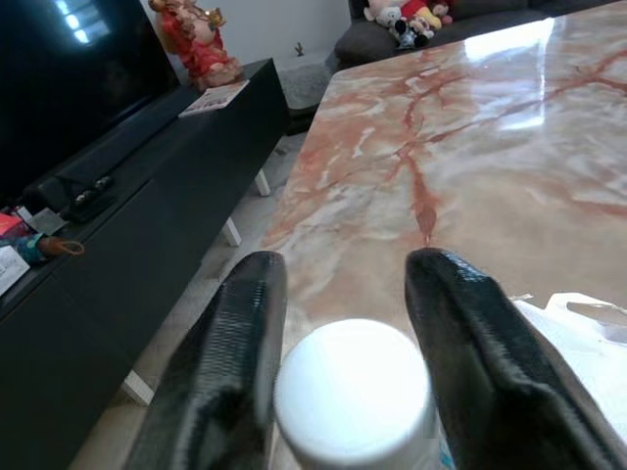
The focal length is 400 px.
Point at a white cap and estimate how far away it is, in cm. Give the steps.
Pixel: (355, 393)
Opposite edges: (274, 394), (432, 394)
Apparent span = 432 - 274 = 158 px
True span: about 2.8 cm
Distance = focal length * true span / apparent span = 400 * 2.8 / 158 = 7.1 cm
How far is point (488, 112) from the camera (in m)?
0.445
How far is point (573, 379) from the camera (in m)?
0.061
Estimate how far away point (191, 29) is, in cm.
154.3
